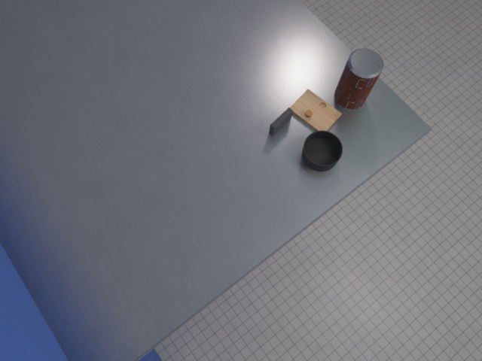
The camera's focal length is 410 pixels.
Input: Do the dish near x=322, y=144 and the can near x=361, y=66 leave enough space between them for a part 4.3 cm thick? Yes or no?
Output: yes
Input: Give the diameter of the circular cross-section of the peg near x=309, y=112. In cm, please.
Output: 1.4 cm
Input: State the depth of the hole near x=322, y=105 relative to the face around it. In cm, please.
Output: 0.4 cm
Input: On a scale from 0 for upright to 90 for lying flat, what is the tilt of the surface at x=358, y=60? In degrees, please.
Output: 90 deg
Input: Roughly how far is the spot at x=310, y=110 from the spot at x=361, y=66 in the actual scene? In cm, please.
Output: 13.5 cm
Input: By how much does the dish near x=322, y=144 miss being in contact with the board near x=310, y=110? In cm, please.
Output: 0.7 cm
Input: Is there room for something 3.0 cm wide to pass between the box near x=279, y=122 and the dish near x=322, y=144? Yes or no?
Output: yes
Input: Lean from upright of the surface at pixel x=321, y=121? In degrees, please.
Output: 90 deg
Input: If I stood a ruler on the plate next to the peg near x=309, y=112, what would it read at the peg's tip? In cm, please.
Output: 0.8 cm
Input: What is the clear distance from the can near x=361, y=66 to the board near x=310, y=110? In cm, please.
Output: 1.5 cm
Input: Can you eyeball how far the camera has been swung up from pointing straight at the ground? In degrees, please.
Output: 20 deg
